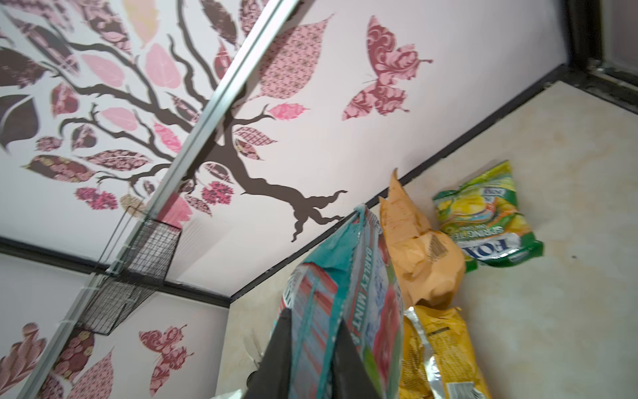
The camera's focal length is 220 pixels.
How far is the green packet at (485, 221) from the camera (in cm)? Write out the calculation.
Physical size ≈ 14.3 cm
Edge pixels: (468, 180), (504, 266)
Size in the image = sqrt((504 - 468)^2 + (266 - 180)^2) = 93 px
Depth = focal length * physical size / size in the image = 220 * 14.3 / 93 = 33.8 cm
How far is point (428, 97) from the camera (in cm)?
46.0
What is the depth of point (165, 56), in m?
0.371
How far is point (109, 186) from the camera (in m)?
0.536
